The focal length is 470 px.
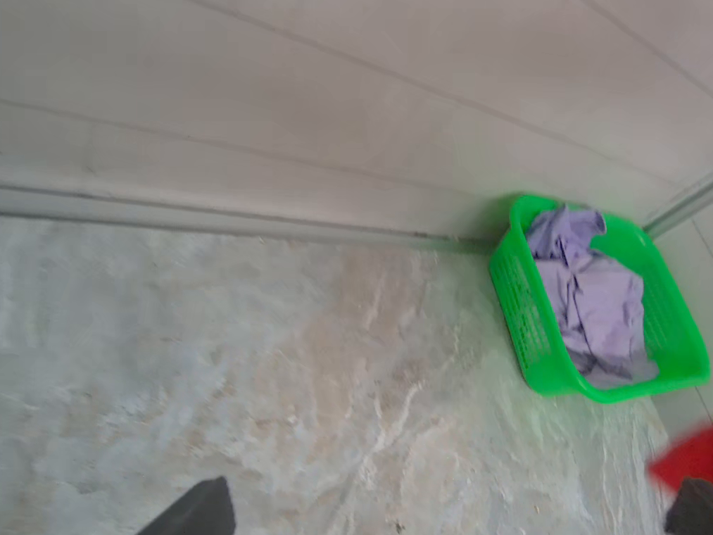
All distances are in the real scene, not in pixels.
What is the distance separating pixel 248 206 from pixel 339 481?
0.257 meters

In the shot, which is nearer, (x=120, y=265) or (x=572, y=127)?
(x=120, y=265)

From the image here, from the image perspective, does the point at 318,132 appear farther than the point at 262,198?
No

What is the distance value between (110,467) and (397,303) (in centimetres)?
27.8

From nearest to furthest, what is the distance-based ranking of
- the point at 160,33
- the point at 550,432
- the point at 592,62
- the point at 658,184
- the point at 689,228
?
the point at 160,33
the point at 592,62
the point at 550,432
the point at 658,184
the point at 689,228

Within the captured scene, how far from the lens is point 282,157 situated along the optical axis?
0.463 m

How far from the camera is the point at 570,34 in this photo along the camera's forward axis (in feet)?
1.272

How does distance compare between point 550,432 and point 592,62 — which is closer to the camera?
point 592,62

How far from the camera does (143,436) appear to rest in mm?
381

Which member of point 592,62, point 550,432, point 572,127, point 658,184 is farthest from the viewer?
point 658,184

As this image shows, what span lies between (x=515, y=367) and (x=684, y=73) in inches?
14.71

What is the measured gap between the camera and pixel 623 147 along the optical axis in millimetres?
543

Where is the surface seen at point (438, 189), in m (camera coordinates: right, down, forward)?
(0.099, -0.087, 0.552)

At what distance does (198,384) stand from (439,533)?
0.243 meters

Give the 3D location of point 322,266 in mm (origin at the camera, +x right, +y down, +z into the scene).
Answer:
(-31, -2, 511)

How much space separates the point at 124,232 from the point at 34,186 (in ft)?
0.222

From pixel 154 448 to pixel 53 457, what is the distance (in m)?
0.055

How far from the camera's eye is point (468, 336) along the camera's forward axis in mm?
561

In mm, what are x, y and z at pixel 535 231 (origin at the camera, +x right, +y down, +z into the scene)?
(240, -43, 596)

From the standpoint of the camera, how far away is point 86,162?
1.416ft

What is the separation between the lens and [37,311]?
0.389 meters

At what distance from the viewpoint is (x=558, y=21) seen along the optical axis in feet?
1.231

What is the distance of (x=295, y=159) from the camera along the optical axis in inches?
18.42
